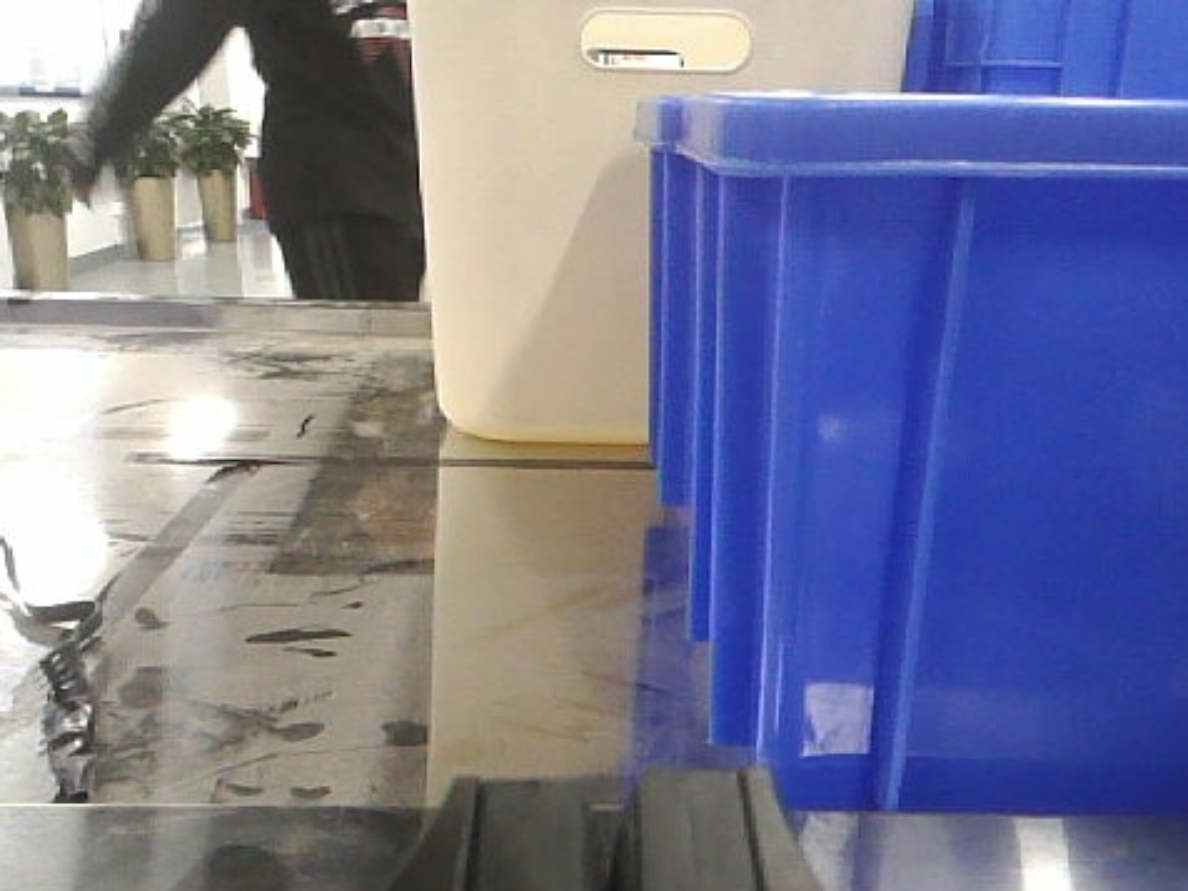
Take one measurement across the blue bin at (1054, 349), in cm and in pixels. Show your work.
Real size ≈ 15.6 cm
Edges: (1054, 101), (1054, 809)
Size in the image = 809 − 101 = 708 px
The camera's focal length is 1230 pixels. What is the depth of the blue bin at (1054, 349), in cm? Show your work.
Distance = focal length × real size ÷ size in the image = 1230 × 15.6 ÷ 708 = 27.1 cm
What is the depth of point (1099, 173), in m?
0.23
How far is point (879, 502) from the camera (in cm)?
26.4
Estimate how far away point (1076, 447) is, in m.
0.26
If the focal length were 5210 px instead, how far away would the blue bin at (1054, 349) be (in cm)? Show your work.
Distance = focal length × real size ÷ size in the image = 5210 × 15.6 ÷ 708 = 114.8 cm
